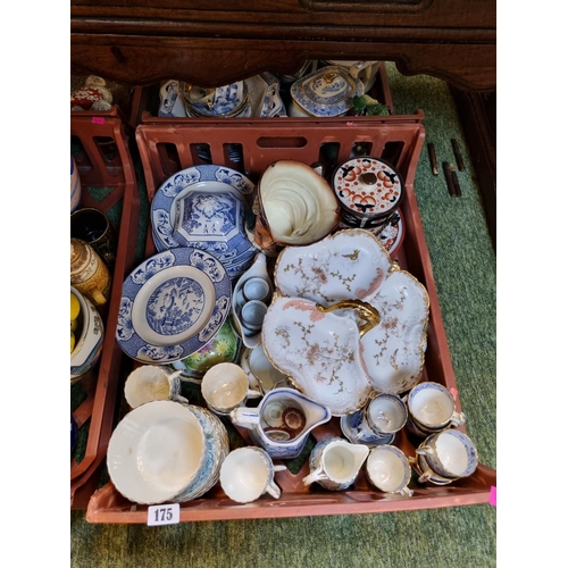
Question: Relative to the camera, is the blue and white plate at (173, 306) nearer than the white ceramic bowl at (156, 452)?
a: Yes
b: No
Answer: b

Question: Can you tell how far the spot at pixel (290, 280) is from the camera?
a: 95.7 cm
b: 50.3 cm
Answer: a

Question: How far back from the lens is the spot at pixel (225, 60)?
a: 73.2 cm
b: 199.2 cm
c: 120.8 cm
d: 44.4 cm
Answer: a

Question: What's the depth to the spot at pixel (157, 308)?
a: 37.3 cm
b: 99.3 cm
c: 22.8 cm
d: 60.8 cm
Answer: b

